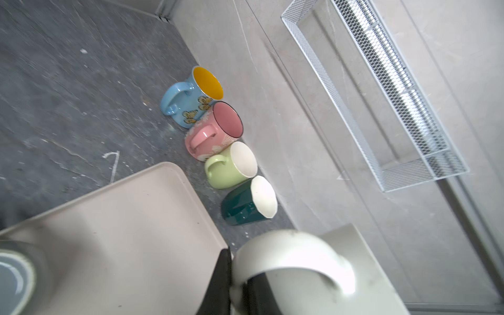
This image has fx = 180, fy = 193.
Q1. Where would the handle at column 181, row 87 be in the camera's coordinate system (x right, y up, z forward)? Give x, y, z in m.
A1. (-0.113, 0.126, 0.338)

